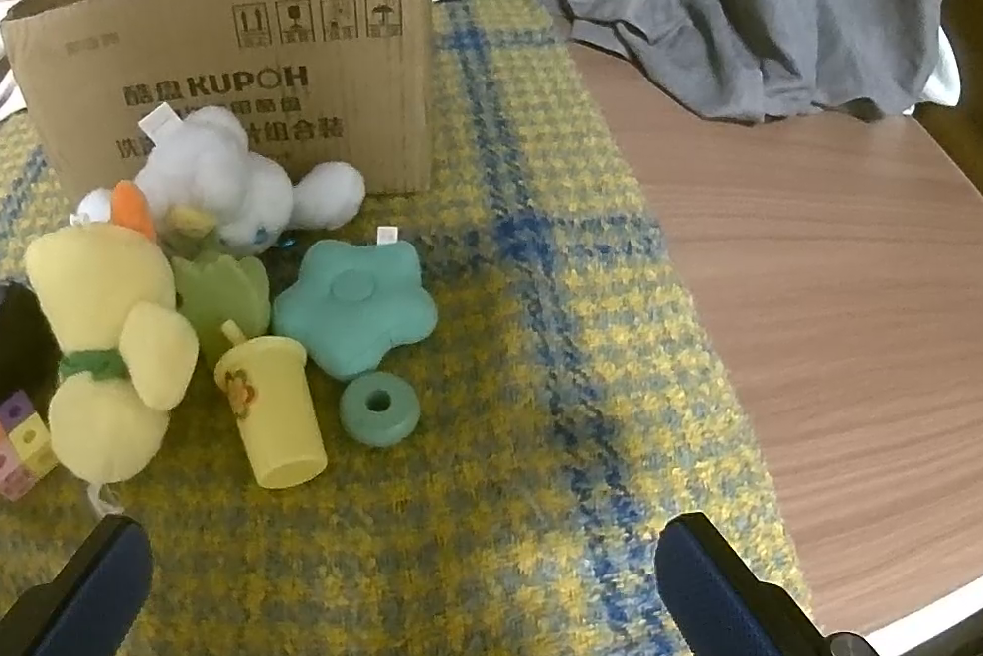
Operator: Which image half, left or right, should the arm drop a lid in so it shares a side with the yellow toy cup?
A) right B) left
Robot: B
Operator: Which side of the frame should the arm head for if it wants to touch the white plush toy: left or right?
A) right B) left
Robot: B
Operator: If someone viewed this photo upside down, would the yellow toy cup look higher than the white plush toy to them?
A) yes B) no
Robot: A
